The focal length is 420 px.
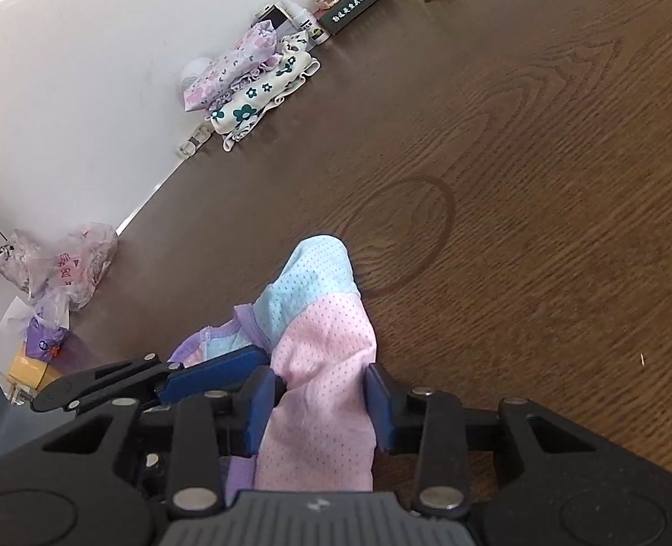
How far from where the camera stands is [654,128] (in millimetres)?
133

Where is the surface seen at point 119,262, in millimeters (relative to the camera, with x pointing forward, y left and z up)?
(704, 398, 21)

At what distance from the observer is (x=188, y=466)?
0.062 m

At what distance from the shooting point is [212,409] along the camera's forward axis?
0.287 feet

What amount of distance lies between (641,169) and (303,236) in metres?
0.205

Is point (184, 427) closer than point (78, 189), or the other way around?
point (184, 427)

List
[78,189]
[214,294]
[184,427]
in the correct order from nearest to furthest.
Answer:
1. [184,427]
2. [214,294]
3. [78,189]

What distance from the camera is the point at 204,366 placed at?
0.198 m

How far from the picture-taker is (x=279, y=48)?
51.3cm

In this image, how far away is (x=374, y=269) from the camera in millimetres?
210

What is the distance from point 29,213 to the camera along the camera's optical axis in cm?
83.4

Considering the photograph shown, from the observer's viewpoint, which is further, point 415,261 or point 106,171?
point 106,171

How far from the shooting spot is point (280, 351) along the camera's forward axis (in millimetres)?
167

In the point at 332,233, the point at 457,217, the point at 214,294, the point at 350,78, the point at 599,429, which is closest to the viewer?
the point at 599,429

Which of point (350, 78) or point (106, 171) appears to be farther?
point (106, 171)

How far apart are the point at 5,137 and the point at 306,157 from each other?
81.6 cm

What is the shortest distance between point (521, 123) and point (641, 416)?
0.155 meters

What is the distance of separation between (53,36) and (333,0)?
0.532 metres

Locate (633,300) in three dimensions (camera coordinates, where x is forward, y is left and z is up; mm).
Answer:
(112, -97, -9)

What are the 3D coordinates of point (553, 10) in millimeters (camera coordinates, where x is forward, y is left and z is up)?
(225, -155, 184)

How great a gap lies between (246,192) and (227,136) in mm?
182

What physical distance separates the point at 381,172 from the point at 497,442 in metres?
0.201

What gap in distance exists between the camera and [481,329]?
15.0 centimetres
